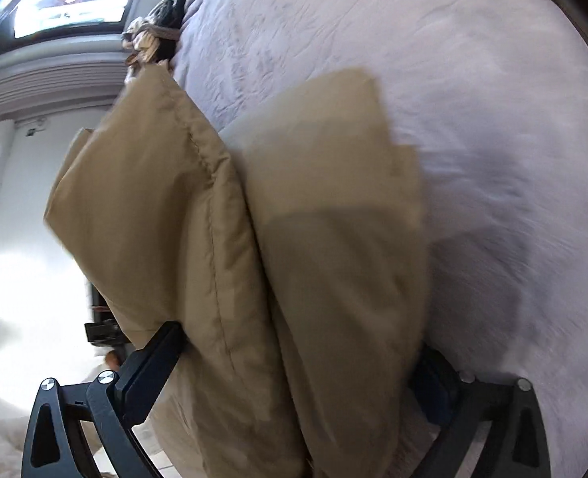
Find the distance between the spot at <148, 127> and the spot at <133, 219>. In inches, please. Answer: approx. 1.8 inches
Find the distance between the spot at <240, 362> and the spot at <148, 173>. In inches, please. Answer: approx. 3.7 inches
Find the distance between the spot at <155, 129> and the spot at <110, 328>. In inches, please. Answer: approx. 9.7 inches
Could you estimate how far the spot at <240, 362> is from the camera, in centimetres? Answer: approx. 8.9 centimetres
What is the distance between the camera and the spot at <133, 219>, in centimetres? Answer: approx. 9.8 centimetres
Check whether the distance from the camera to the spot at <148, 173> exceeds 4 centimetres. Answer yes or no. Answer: yes
